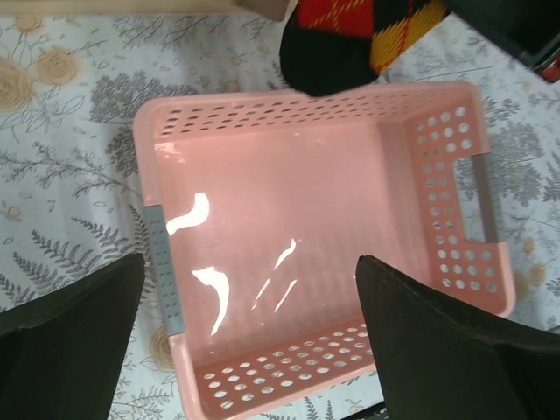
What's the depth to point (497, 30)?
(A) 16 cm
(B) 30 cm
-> (A) 16 cm
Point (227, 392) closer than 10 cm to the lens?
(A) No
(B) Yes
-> (A) No
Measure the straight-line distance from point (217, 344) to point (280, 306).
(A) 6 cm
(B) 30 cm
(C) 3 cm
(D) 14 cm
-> (A) 6 cm
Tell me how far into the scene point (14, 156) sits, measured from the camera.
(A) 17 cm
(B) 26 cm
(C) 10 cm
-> (B) 26 cm
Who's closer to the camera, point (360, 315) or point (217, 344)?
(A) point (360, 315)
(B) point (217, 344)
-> (B) point (217, 344)
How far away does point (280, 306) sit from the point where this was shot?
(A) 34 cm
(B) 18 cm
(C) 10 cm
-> (A) 34 cm
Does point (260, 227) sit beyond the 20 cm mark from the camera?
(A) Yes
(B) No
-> (A) Yes
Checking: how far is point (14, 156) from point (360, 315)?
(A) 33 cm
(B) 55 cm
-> (A) 33 cm
